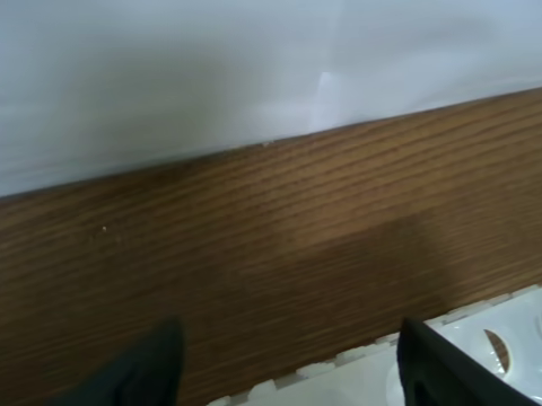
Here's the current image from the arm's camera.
between the point at (x=504, y=212) and the point at (x=280, y=345) which is further from camera The point at (x=504, y=212), I'd say.
Quick sanity check: the point at (x=374, y=140) more than 18 inches out from the camera? True or false? false
Relative to the camera, is the point at (x=400, y=158) farther off than the point at (x=217, y=308)? True or false? true
How far is the point at (x=276, y=44) from me, looking through this camera in inches? Roughly is fine. Looks like 7 inches.
Q: distance between the point at (x=374, y=140) and the point at (x=280, y=345) in inches? Roughly is fine. Straight line: 6 inches.
Depth estimate for the point at (x=529, y=234), please. In inches, please. Roughly is fine. About 9 inches.
Please estimate how far the point at (x=529, y=234) lies from the point at (x=276, y=44). In inches, please. Roughly is fine. About 8 inches apart.
